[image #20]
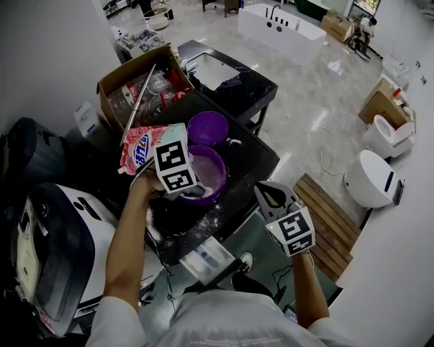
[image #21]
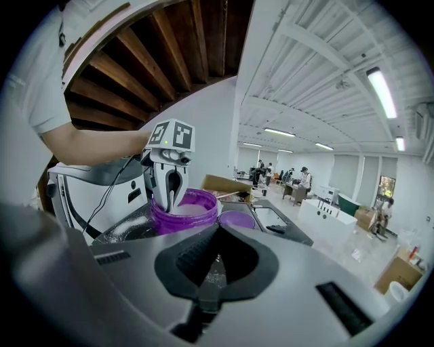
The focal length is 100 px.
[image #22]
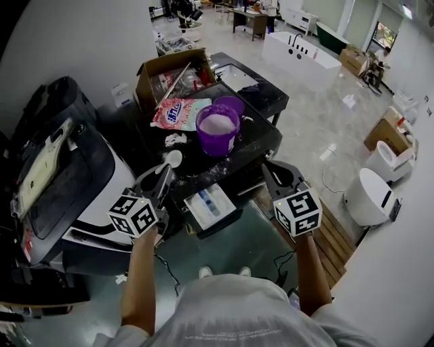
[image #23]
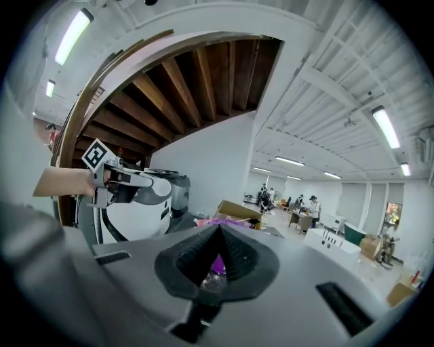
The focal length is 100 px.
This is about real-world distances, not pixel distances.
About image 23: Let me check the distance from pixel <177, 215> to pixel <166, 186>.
44.2 in
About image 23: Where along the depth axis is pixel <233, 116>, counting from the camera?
64.2 in
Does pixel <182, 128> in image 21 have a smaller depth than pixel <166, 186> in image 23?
yes
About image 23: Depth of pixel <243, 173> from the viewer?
67.5 in
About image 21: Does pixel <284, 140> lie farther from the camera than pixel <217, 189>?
yes
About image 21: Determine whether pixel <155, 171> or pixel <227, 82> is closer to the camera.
pixel <155, 171>
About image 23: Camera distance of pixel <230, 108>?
56.2 in
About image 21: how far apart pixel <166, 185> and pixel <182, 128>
4.9 in
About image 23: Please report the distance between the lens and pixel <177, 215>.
47.0 in
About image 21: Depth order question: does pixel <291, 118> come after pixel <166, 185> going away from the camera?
yes
